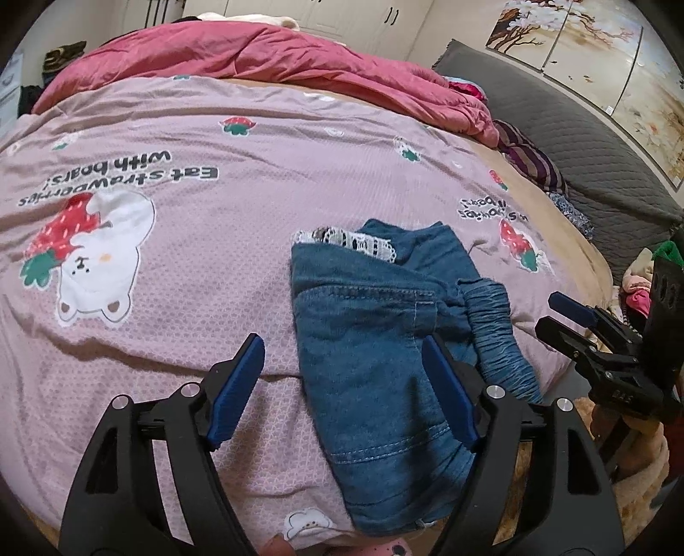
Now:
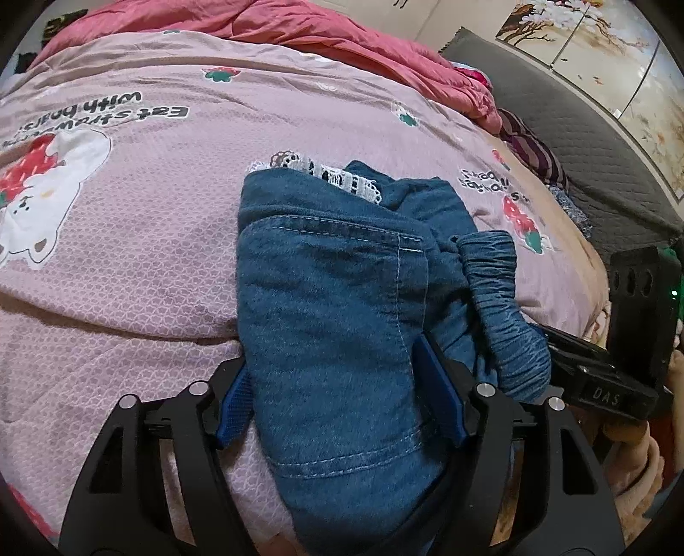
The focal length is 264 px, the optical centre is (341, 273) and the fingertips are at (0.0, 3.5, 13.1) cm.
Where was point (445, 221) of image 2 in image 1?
[447, 264]
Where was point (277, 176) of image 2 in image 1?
[322, 250]
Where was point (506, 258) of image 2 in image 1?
[501, 306]
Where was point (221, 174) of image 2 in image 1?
[264, 239]
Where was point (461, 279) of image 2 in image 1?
[465, 326]
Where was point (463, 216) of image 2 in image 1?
[462, 257]
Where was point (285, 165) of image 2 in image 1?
[326, 240]
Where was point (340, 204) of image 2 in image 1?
[370, 270]
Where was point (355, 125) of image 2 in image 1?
[364, 172]
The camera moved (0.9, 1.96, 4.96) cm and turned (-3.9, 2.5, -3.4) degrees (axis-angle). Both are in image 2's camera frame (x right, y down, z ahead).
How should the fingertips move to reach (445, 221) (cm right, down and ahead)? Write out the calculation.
Same point in image 1: (447, 264)
Lens distortion: too large to triangulate
Estimated depth: about 18.5 cm
Right of the camera: about 7.9 cm
Down from the camera: about -3.9 cm
Offset = (right, down, depth) - fingertips = (7.9, -3.9, 18.5) - (0.0, 3.5, 13.1) = (7.9, -7.4, 5.4) cm
Would the fingertips close on that exact spot? no
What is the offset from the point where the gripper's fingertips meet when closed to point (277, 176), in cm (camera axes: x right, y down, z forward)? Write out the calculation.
Same point in image 1: (322, 250)
Lens distortion: too large to triangulate
Estimated depth: about 11.2 cm
Right of the camera: about -2.9 cm
Down from the camera: about -4.4 cm
Offset = (right, down, depth) - fingertips = (-2.9, -4.4, 11.2) - (0.0, 3.5, 13.1) = (-2.9, -7.9, -1.9) cm
Would the fingertips close on that exact spot? no
